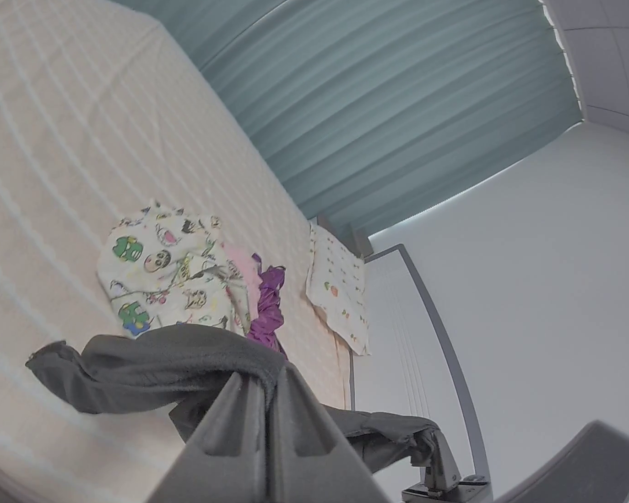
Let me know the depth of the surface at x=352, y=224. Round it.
Around 190 centimeters.
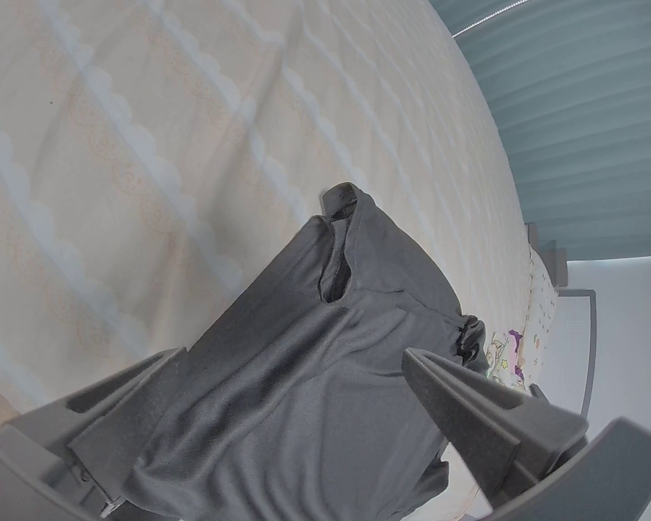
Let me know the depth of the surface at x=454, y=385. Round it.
Around 7 centimeters.
